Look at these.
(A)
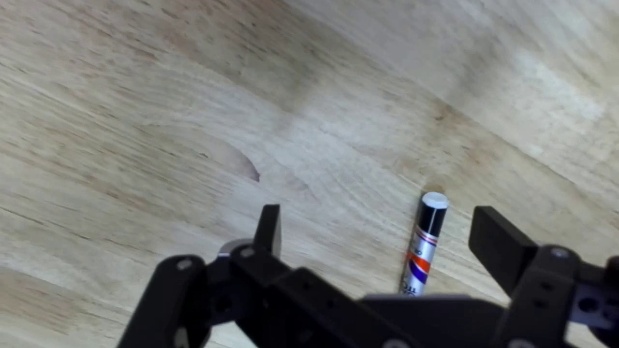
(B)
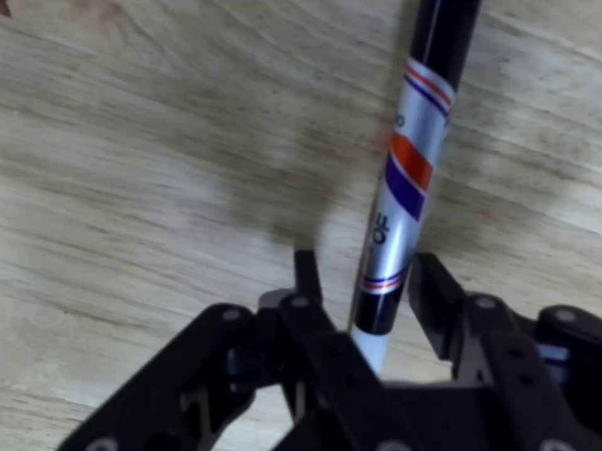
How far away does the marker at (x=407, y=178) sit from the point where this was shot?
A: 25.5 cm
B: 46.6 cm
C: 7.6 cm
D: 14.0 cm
D
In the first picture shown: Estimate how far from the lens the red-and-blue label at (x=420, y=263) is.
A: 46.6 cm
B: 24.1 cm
B
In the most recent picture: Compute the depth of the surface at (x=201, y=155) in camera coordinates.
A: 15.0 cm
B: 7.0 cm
A
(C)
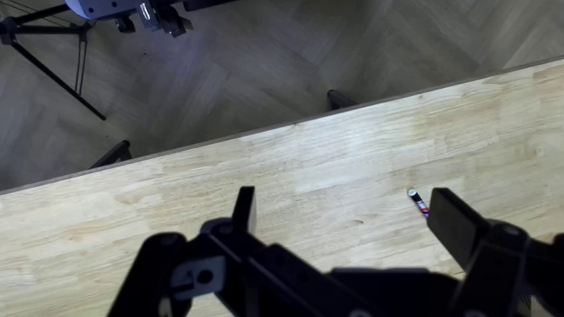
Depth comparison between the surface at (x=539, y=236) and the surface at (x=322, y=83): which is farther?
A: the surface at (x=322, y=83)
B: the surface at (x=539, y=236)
A
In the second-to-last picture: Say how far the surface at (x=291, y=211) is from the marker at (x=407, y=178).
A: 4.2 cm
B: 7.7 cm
A
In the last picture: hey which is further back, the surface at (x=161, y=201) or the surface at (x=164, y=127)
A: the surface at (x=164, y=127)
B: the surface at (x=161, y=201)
A
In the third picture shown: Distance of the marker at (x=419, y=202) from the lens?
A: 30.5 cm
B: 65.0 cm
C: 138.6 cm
B
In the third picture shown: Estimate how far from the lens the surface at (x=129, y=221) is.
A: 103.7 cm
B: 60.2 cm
B
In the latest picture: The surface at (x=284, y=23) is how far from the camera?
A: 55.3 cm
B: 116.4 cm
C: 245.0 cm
B
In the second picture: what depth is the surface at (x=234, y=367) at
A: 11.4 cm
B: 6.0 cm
A
